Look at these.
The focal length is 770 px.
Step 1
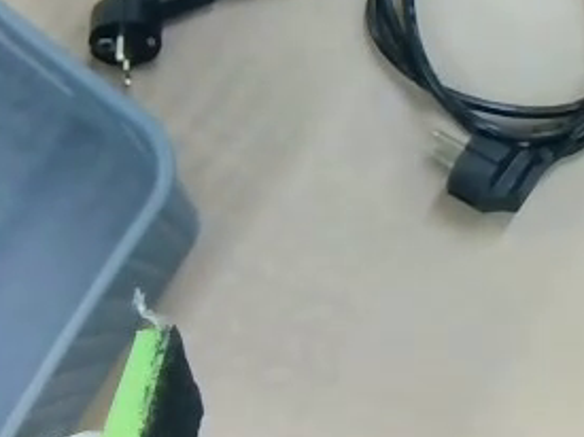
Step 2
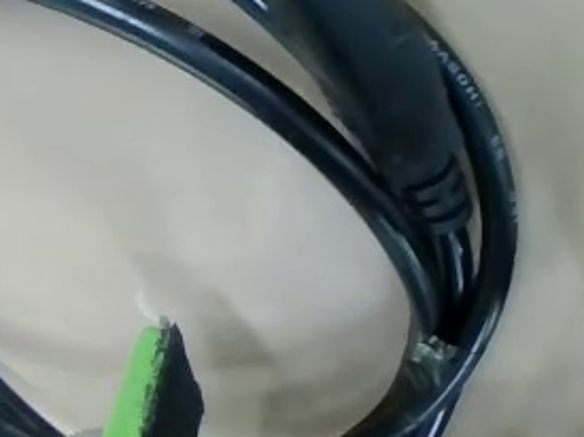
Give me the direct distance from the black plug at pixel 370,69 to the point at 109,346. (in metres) roughly 0.109 meters
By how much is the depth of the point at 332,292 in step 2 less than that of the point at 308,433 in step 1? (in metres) 0.208 meters
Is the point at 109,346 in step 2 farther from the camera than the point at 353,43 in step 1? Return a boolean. false
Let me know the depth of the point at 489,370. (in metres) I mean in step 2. roughly 0.166 meters
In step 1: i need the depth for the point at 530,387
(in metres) roughly 0.367 meters
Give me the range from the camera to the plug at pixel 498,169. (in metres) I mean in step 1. roughly 0.349 meters
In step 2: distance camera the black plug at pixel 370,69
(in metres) roughly 0.103 meters
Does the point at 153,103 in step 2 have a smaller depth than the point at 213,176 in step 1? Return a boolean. true
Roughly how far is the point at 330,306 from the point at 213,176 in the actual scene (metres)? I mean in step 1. roughly 0.087 meters
